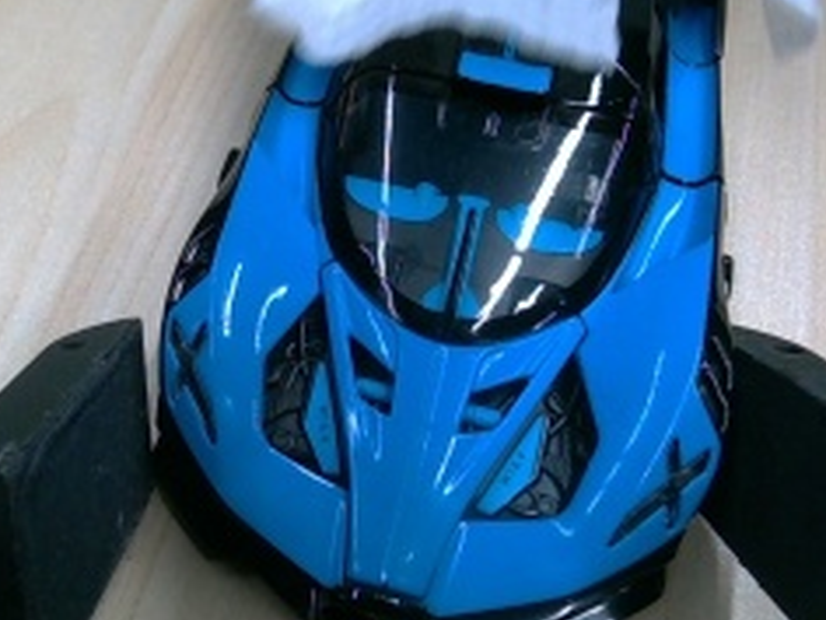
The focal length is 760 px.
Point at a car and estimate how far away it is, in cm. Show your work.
Position in the image: (446, 334)
Edge pixels: (170, 293), (726, 283)
Span in the image = √((726 - 170)² + (293 - 283)²) = 556 px
Actual span ≈ 6.2 cm
Distance from the camera = focal length × actual span / span in the image = 760 × 6.2 / 556 = 8.5 cm
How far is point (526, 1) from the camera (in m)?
0.090
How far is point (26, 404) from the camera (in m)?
0.069
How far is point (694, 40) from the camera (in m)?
0.092
